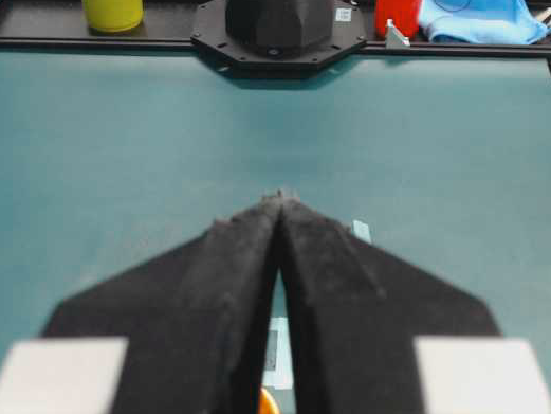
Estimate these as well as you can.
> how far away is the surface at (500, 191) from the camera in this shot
62.3 cm
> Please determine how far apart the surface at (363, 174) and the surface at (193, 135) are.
18.1 cm
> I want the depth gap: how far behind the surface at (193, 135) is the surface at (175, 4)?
24.7 cm
